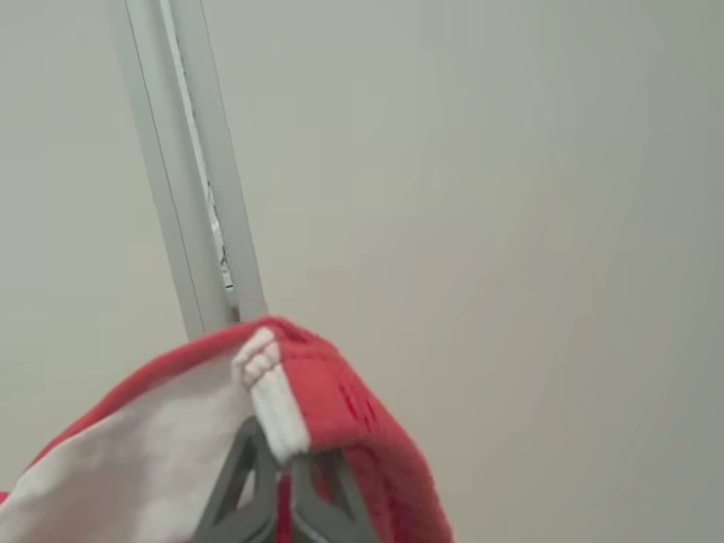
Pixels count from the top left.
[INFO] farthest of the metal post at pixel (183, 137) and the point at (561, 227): The metal post at pixel (183, 137).
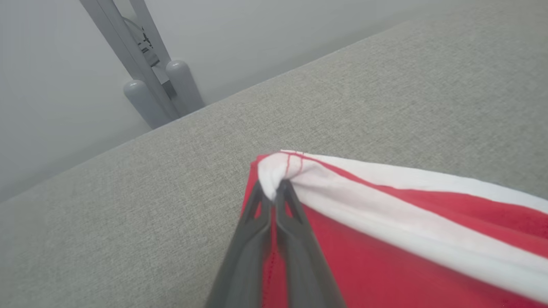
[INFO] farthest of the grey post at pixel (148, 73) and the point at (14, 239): The grey post at pixel (148, 73).
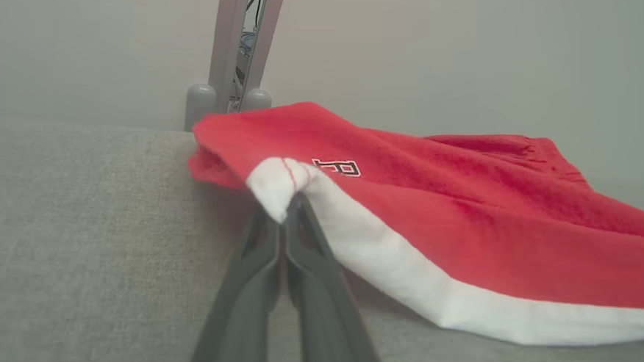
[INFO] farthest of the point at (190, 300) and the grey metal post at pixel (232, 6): The grey metal post at pixel (232, 6).
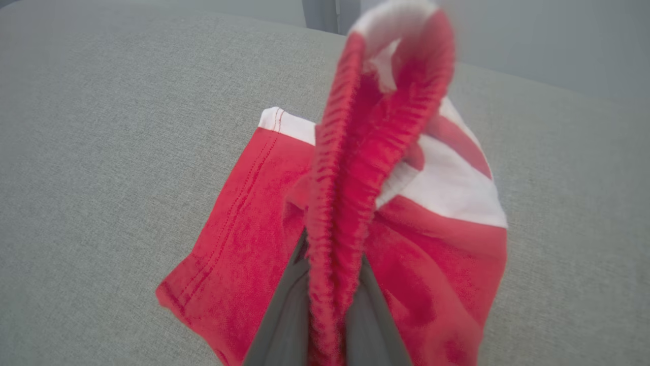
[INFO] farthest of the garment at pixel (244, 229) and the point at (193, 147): The point at (193, 147).
